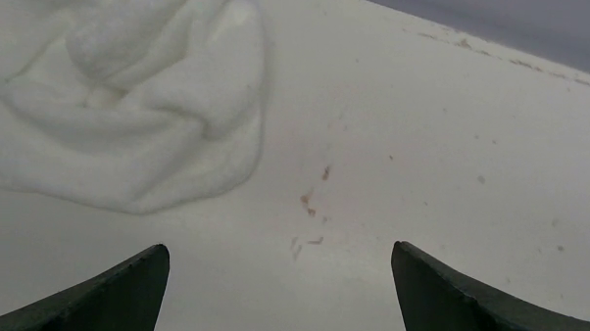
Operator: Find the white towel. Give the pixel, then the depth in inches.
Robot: [129, 94], 12.8 inches
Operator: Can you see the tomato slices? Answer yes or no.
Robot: No
